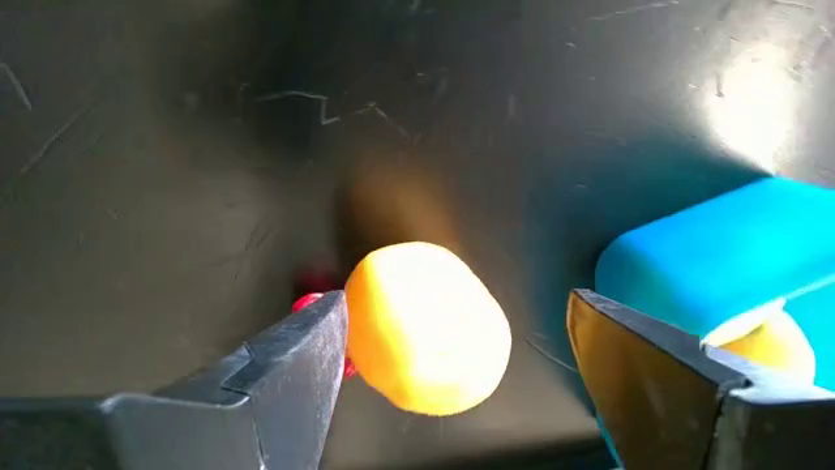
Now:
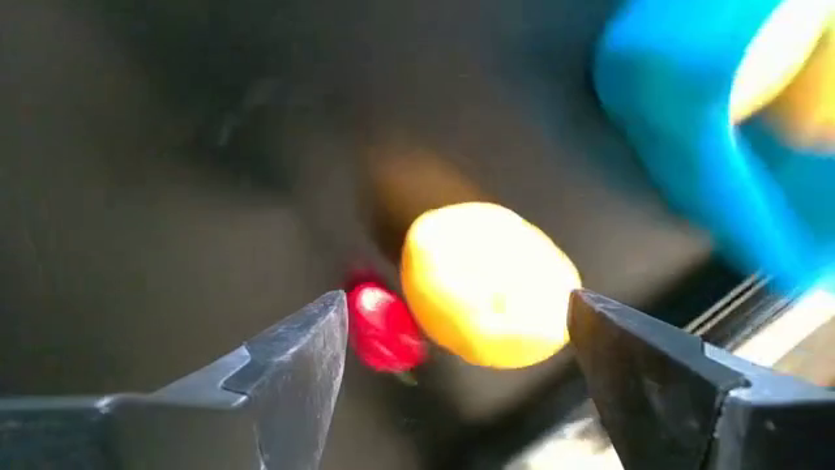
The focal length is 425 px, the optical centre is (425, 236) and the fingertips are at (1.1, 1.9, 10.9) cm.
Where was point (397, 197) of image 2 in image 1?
[371, 216]
